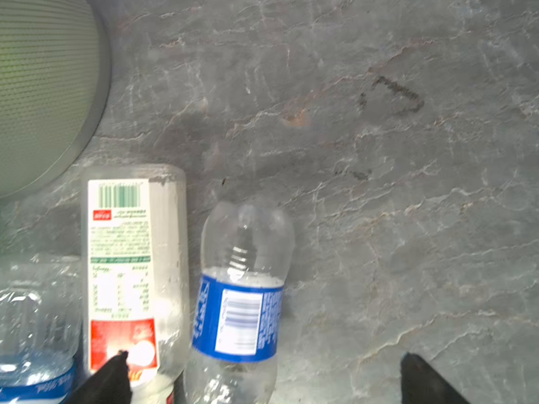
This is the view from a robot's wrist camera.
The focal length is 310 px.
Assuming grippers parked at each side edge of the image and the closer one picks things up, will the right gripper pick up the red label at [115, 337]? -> no
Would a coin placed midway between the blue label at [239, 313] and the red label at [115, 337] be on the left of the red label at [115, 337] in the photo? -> no
